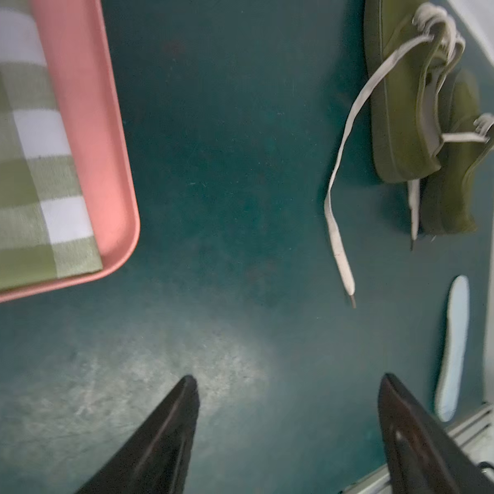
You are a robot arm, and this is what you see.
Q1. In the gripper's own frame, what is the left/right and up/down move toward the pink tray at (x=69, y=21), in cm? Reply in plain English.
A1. In the gripper frame, pointing the fingers straight at the pink tray at (x=69, y=21) calls for a shift of 13.9 centimeters left and 12.5 centimeters up.

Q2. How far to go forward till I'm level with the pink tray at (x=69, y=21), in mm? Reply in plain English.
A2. In the pointing direction, the distance still to close between the jaws and the pink tray at (x=69, y=21) is 153 millimeters.

